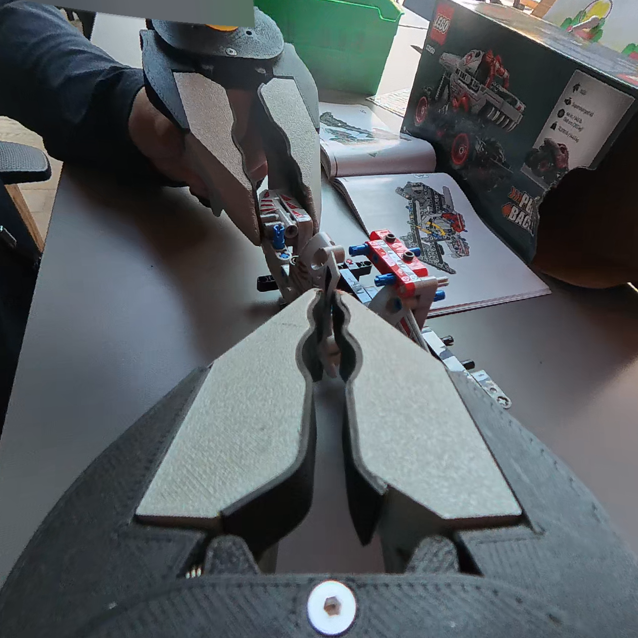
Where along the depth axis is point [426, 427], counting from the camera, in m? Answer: 0.080 m
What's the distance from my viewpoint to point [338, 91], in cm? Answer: 59.7 cm
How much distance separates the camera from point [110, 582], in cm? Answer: 5.5 cm
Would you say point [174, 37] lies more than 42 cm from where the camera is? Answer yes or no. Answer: no
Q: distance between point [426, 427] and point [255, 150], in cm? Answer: 23.3 cm
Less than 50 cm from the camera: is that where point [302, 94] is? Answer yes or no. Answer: yes
